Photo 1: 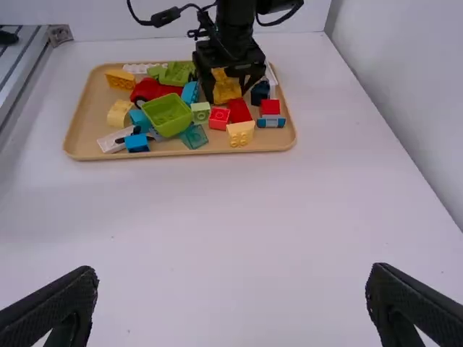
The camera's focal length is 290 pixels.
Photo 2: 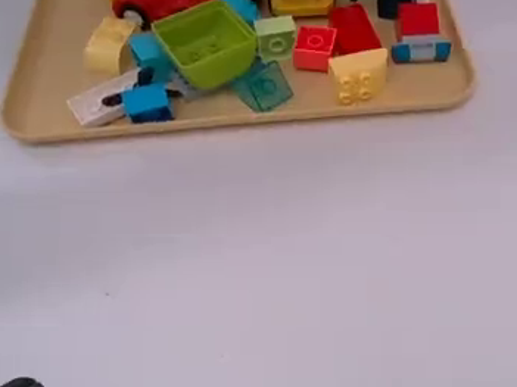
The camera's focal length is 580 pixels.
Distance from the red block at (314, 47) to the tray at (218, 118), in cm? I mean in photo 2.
9.9

